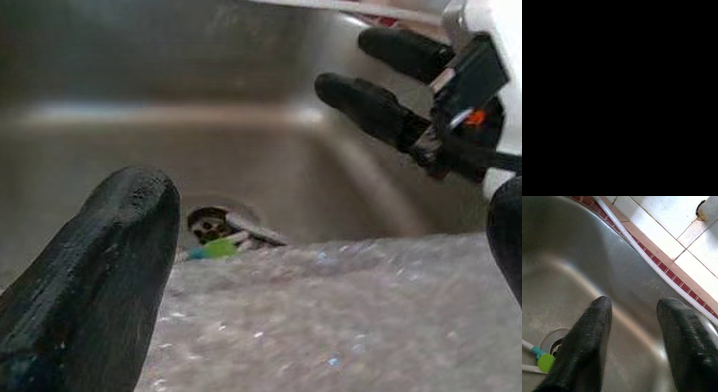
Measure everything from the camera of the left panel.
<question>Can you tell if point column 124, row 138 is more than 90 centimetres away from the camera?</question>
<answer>no</answer>
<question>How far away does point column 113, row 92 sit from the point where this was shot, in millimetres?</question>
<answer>472</answer>
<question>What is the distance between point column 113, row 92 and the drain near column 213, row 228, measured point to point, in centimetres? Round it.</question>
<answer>16</answer>
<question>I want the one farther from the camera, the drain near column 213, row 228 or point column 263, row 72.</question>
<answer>point column 263, row 72</answer>
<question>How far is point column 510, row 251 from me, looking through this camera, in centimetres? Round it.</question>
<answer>9</answer>
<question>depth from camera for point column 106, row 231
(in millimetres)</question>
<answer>75</answer>
